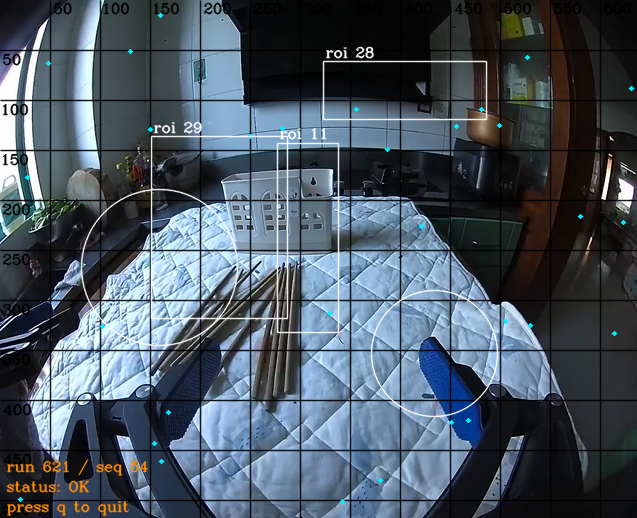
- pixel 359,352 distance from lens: 26.4 centimeters
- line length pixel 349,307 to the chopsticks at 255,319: 12.6 centimeters
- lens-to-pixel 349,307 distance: 32.7 centimeters
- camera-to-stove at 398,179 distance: 91.0 centimeters
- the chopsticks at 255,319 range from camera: 31.2 centimeters
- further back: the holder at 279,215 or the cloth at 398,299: the holder
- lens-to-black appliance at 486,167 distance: 71.2 centimeters
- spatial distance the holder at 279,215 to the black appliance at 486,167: 82.9 centimeters
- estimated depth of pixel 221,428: 18.7 centimeters
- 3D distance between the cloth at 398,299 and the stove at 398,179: 73.8 centimeters
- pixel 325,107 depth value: 99.7 centimeters
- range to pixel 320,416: 20.2 centimeters
